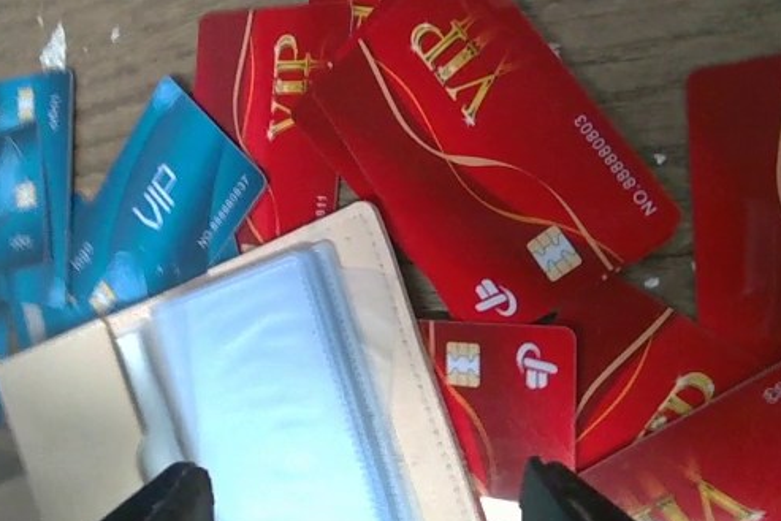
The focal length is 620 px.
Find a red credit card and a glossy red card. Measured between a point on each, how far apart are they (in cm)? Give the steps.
Red credit card: pixel (780, 119), depth ≈ 12.5 cm
Glossy red card: pixel (650, 365), depth ≈ 13.7 cm
Offset across the image ≈ 5.6 cm
Depth offset = 13.7 - 12.5 = 1.2 cm
Straight-line distance = √(offset across the image² + depth offset²) = √(5.6² + 1.2²) = 5.7 cm
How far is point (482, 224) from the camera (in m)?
0.151
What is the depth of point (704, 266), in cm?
13.2
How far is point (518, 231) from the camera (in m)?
0.148
